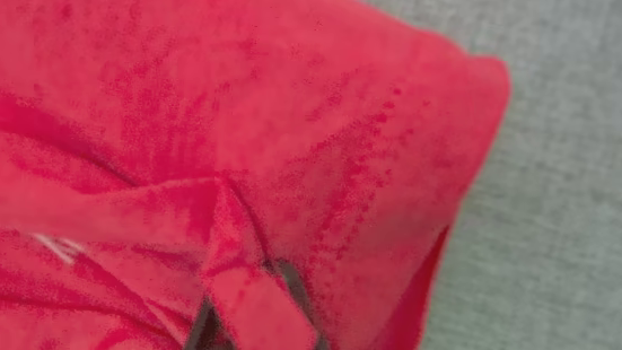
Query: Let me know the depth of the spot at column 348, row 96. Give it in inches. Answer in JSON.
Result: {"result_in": 4.0}
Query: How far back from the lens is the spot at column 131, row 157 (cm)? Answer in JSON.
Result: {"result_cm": 10.4}
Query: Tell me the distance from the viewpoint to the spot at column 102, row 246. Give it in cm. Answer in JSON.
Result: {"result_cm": 10.2}
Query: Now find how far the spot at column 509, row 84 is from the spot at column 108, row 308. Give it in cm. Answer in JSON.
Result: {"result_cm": 8.6}
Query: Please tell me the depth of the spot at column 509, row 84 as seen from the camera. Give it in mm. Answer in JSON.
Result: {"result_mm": 106}
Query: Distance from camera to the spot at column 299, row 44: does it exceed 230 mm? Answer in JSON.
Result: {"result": false}
